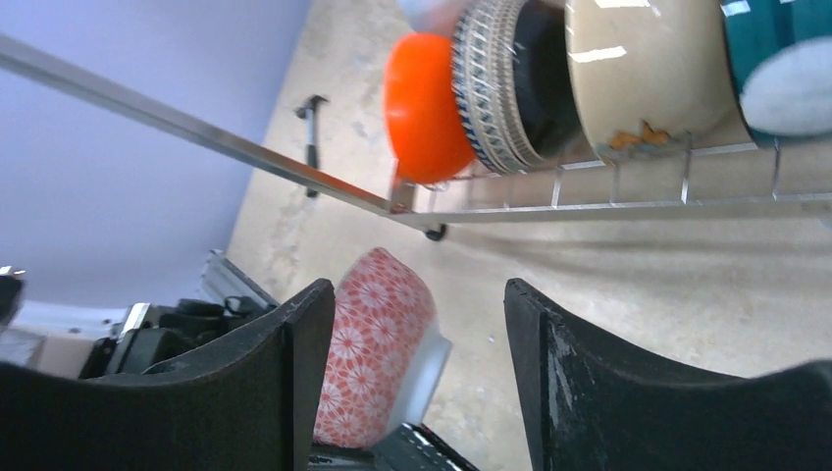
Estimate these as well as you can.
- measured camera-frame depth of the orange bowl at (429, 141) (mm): 286
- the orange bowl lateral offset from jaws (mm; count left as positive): -5
